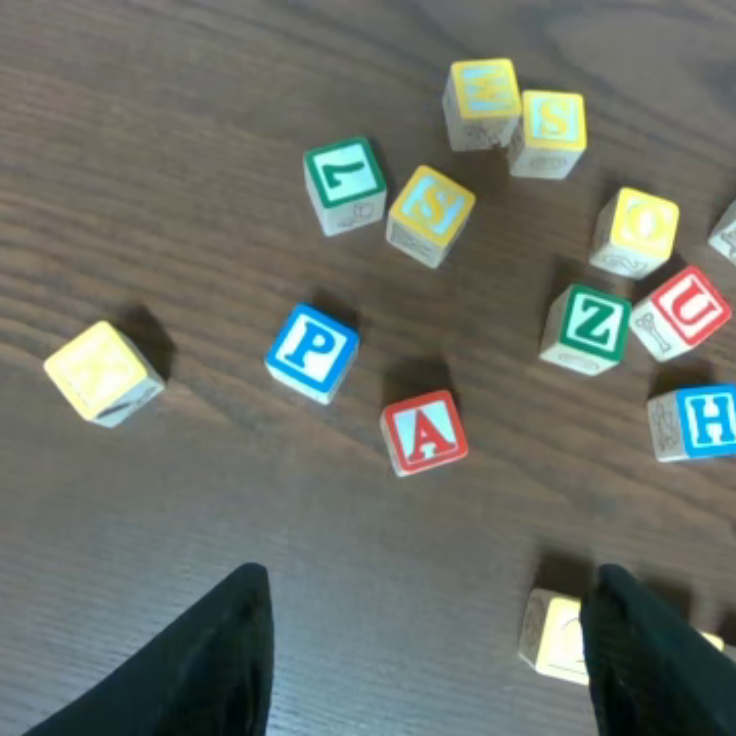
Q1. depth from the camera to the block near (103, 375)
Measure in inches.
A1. It's roughly 10 inches from the lens.

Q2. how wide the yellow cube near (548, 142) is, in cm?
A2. Something like 3 centimetres.

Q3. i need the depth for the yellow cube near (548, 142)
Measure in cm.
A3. Looks like 31 centimetres.

